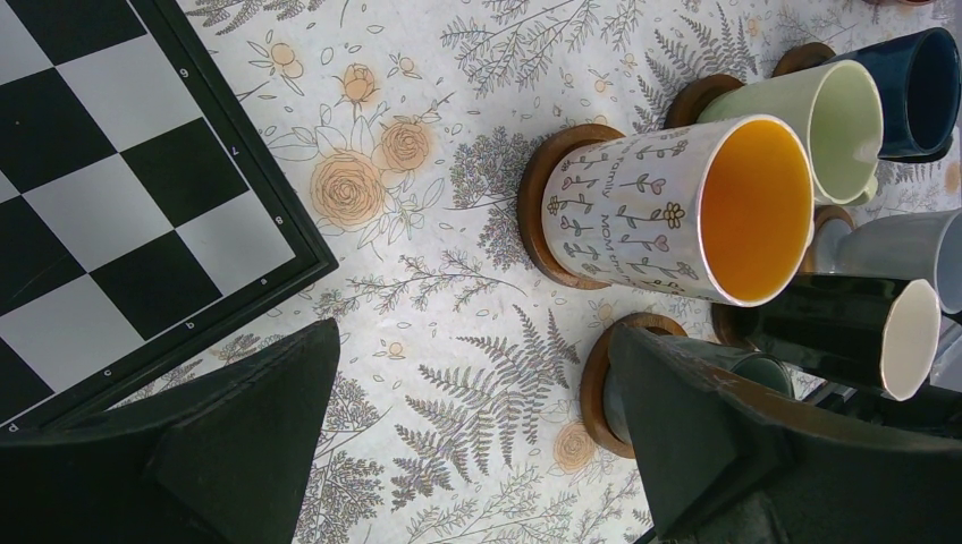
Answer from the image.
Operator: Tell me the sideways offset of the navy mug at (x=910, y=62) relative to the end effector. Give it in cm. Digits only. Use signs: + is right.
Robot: +30.0
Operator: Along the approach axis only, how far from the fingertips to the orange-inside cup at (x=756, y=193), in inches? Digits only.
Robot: 4.6
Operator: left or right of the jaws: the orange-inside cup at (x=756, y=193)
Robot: right
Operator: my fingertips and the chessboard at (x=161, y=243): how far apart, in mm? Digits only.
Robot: 149
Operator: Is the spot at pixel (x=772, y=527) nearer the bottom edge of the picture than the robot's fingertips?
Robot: yes
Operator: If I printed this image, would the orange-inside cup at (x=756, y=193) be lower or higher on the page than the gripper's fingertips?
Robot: higher
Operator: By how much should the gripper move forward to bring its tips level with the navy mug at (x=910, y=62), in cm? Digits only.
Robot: 25.1
